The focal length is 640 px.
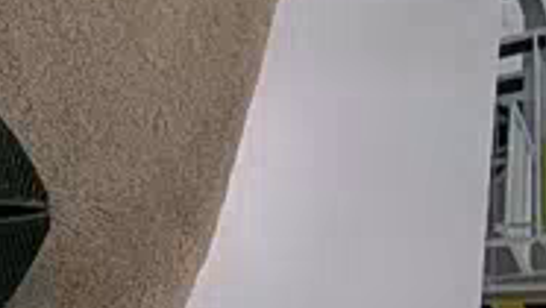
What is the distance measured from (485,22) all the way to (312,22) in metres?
0.350

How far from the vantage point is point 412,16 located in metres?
0.513

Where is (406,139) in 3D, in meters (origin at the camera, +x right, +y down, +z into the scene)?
(0.094, -0.009, 0.459)

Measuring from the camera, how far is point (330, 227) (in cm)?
35.5

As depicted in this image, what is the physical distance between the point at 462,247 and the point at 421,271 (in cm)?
8.1

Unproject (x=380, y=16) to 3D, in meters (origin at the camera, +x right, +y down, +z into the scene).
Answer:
(0.075, -0.097, 0.466)

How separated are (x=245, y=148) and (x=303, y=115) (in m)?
0.061

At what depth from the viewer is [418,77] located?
0.501 m

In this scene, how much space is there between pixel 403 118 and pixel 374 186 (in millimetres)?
77

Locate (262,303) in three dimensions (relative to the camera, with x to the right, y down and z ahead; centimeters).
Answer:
(-0.5, 7.0, 29.5)

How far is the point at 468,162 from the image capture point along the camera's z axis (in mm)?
553

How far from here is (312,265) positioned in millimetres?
335

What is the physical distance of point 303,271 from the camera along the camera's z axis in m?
0.327

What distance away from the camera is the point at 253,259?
0.296 metres

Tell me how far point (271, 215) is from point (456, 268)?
229 mm

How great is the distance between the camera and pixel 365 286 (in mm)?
375

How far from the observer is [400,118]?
0.460m

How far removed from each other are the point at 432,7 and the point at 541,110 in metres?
1.856
